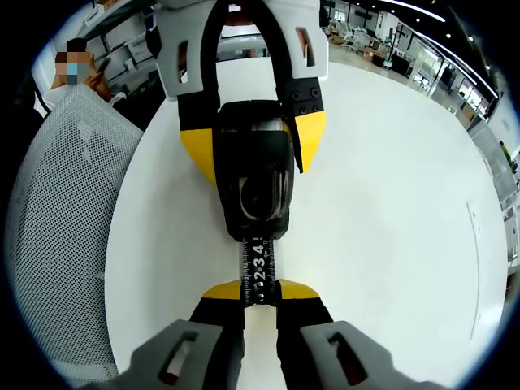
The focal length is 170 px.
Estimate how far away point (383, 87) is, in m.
0.28
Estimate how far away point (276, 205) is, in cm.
9.7
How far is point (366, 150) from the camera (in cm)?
18.1
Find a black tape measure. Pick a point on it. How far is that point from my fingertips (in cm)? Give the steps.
Where the fingertips would meet: at (266, 279), depth ≈ 12.5 cm
Black tape measure: at (258, 276), depth ≈ 10.7 cm
Forward = object depth - fingertip depth = 10.7 - 12.5 = -1.8 cm
Right of the fingertips ≈ -0.6 cm
Down from the fingertips ≈ -1.2 cm
Total distance = sqrt(forward^2 + right^2 + down^2) = sqrt((-1.8)^2 + (-0.6)^2 + (-1.2)^2) = 2.2 cm
